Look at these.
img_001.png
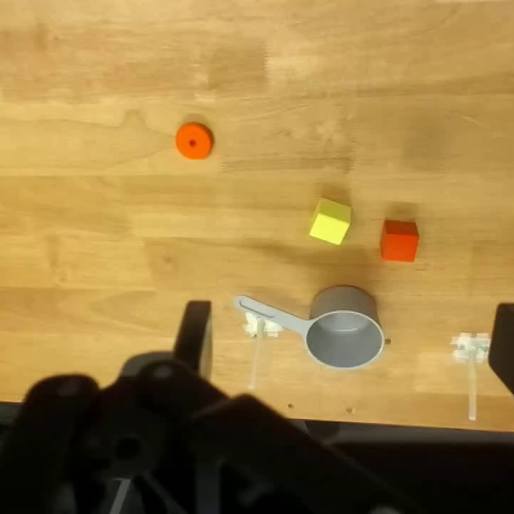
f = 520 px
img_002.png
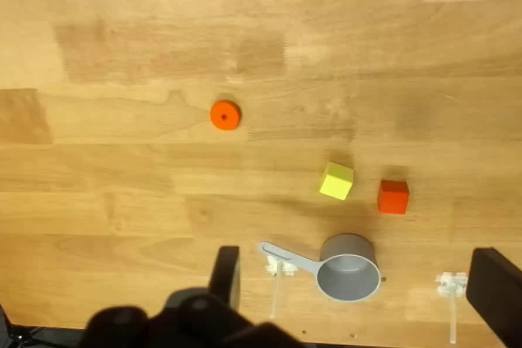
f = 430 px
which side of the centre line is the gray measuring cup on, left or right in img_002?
right
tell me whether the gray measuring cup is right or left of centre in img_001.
right
